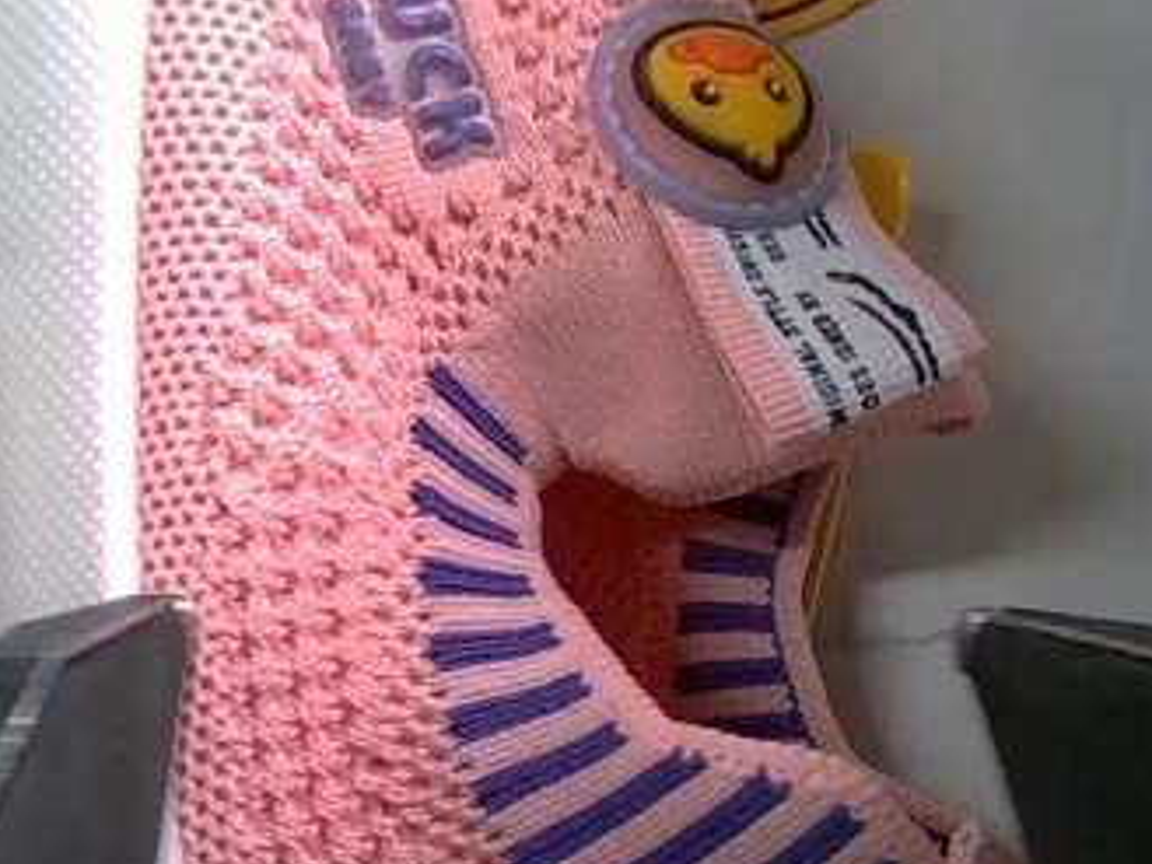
What's the length of the vector from the pink shoe seen at (509,271) to the yellow duck sticker seen at (719,82)? Tell me briefly.

Roughly 2.4 cm.

How much jaw opening does the yellow duck sticker seen at (719,82) require? Tell me briefly.

About 1.6 cm across.

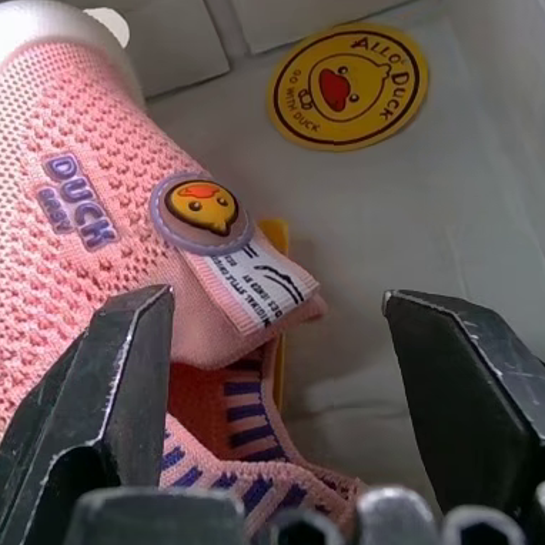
What's the length of the vector from the pink shoe seen at (34,200) to the round yellow sticker seen at (351,83)? Tell me briefly.

Roughly 10.2 cm.

How much jaw opening does the round yellow sticker seen at (351,83) require? Tell me briefly.

About 4.7 cm across.

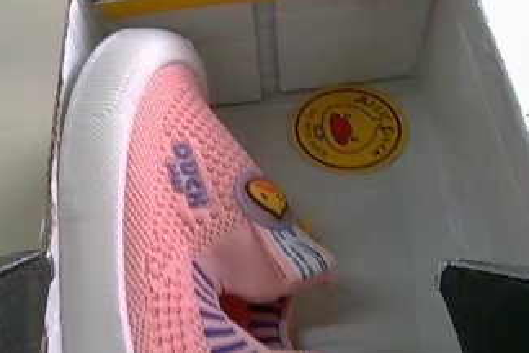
What's the length of the vector from the pink shoe seen at (183,249) to the round yellow sticker seen at (346,129)? Tell me briefly.

Roughly 10.3 cm.

